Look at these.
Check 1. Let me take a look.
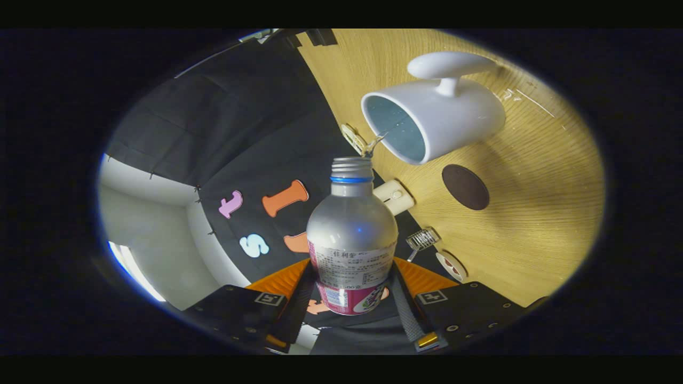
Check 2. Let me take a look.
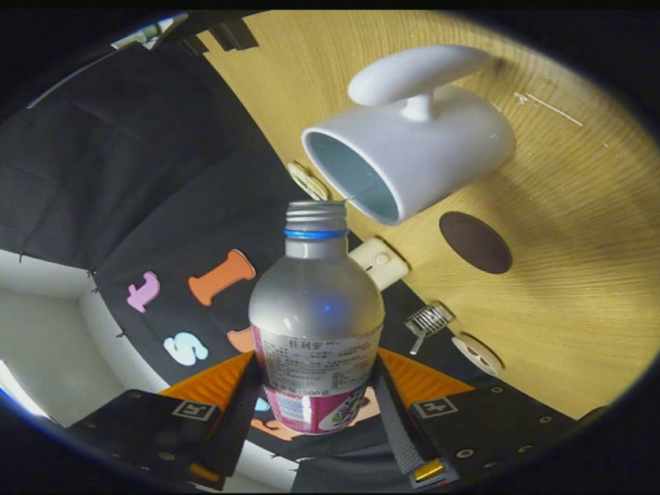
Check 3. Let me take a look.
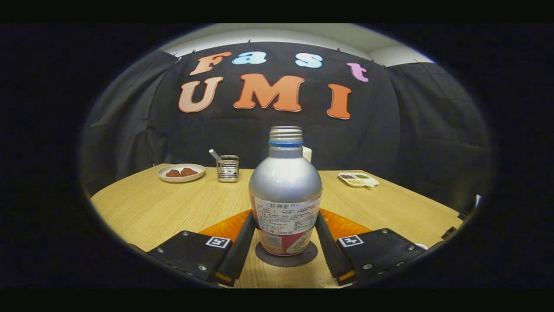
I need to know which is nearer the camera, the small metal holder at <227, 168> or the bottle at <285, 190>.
the bottle
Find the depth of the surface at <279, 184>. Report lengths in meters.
0.098 m
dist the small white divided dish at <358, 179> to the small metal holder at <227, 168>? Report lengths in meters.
0.547 m
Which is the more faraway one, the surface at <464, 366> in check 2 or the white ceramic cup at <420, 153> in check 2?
the surface at <464, 366> in check 2
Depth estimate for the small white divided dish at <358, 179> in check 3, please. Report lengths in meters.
0.561 m
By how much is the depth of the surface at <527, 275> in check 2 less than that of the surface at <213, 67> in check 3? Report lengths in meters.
0.463 m
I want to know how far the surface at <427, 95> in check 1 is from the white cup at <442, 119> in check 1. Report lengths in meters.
0.015 m
